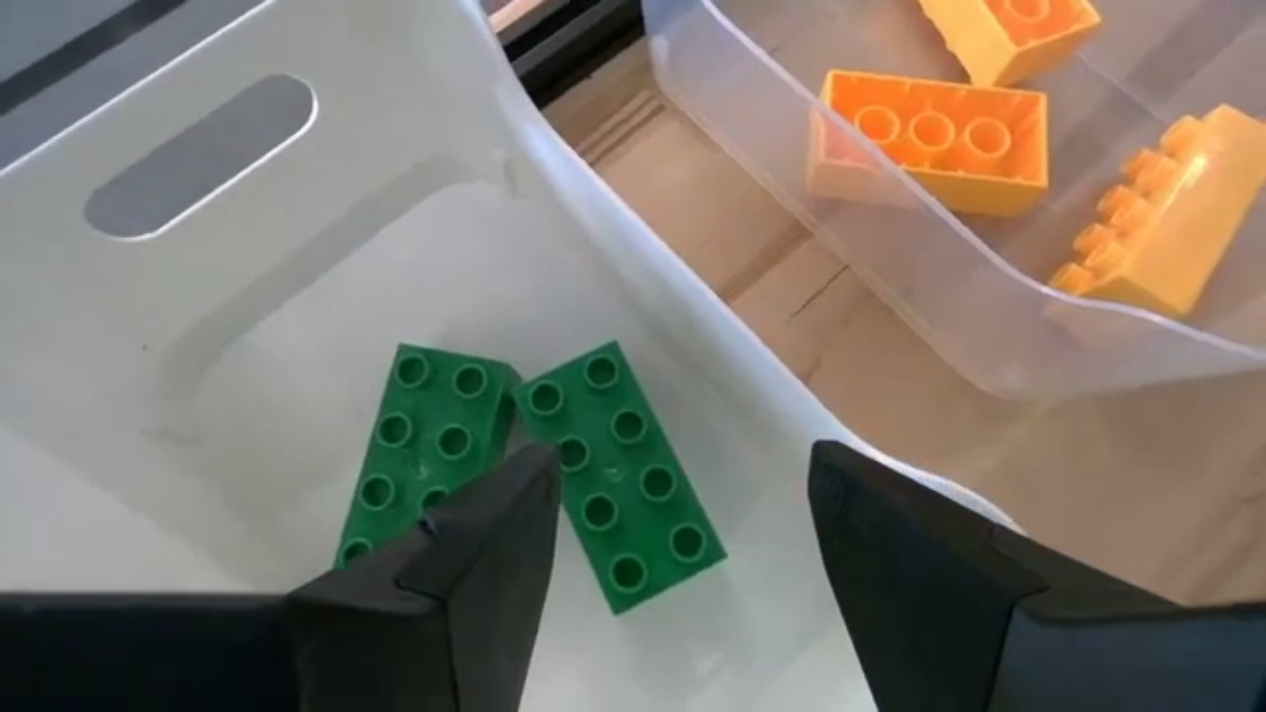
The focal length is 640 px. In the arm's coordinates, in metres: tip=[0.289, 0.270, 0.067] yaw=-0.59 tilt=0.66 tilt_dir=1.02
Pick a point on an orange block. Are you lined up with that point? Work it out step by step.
Orange block: at (1013, 38)
Spot straight below the gripper: (686, 505)
Offset right in the image ≈ 0.105 m
Offset up in the image ≈ 0.140 m
Image right, in the arm's axes = (cos(yaw), sin(yaw)) = (cos(-0.59), sin(-0.59)) = (0.831, -0.556)
Image up, in the arm's axes = (-sin(yaw), cos(yaw)) = (0.556, 0.831)
Move = offset right · image right + offset up · image up = 0.105 · (0.831, -0.556) + 0.140 · (0.556, 0.831) = (0.165, 0.058) m
New position = tip + move = (0.289, 0.270) + (0.165, 0.058) = (0.454, 0.328) m
Distance to move = √(0.165² + 0.058²) = 0.175 m
Lined up (within 0.02 m)? 0.175 ≥ 0.02, so no
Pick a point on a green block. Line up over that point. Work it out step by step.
Green block: at (630, 503)
Spot straight below the gripper: (686, 505)
Offset right in the image ≈ -0.014 m
Offset up in the image ≈ 0.001 m
Image right, in the arm's axes = (cos(yaw), sin(yaw)) = (cos(-0.59), sin(-0.59)) = (0.831, -0.556)
Image up, in the arm's axes = (-sin(yaw), cos(yaw)) = (0.556, 0.831)
Move = offset right · image right + offset up · image up = -0.014 · (0.831, -0.556) + 0.001 · (0.556, 0.831) = (-0.011, 0.009) m
New position = tip + move = (0.289, 0.270) + (-0.011, 0.009) = (0.278, 0.279) m
Distance to move = √((-0.011)² + 0.009²) = 0.014 m
Lined up to begin with (within 0.02 m)? 0.014 < 0.02, so yes
